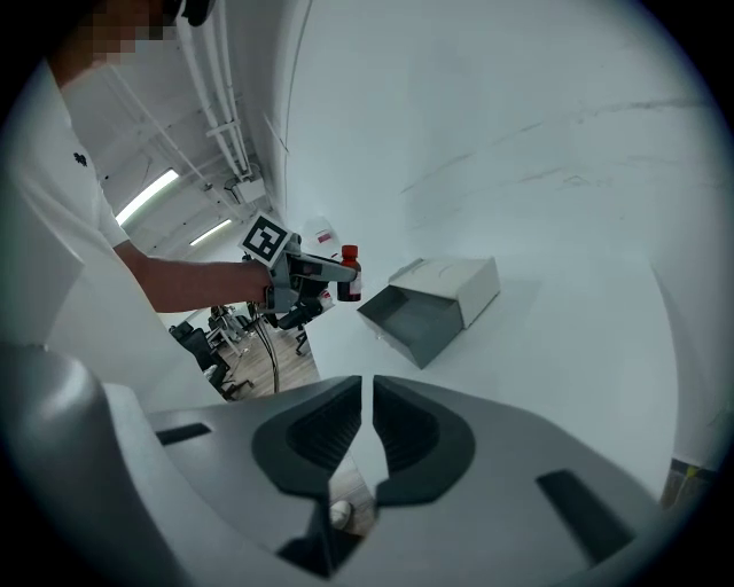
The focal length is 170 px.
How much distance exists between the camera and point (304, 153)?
3.559 ft

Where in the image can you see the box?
[442, 300]

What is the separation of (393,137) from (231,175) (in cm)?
344.5

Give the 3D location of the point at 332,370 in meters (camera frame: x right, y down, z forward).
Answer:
(-0.075, 0.173, 0.355)

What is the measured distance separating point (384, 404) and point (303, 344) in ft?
7.368

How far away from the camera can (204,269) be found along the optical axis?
204mm

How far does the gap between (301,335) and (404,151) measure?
7.137 feet

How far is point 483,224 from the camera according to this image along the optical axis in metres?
0.427

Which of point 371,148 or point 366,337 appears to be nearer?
point 366,337

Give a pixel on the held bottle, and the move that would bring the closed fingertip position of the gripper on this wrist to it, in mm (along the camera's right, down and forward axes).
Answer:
[351, 291], offset (-20, -53, 199)

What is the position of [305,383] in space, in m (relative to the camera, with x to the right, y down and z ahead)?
(-0.550, 0.830, 1.417)

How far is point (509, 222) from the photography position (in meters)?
0.359

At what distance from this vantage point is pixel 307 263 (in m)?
0.258

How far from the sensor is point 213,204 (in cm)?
294.3

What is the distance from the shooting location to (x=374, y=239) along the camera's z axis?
0.983 metres

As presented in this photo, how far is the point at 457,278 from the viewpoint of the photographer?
0.979 feet

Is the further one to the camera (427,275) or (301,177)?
(301,177)

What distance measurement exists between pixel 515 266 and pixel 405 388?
1.483 feet
